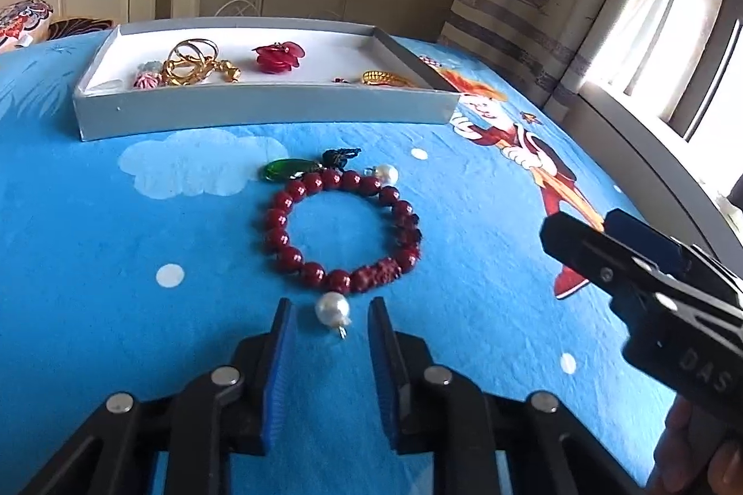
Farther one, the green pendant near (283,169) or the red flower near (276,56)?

The red flower

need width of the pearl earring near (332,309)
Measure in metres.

Approx. 0.016 metres

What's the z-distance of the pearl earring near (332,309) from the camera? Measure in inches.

Approx. 5.3 inches

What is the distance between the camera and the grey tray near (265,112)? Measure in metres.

Approx. 0.222 metres

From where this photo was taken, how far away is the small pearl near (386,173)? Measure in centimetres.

Approx. 20.1 centimetres

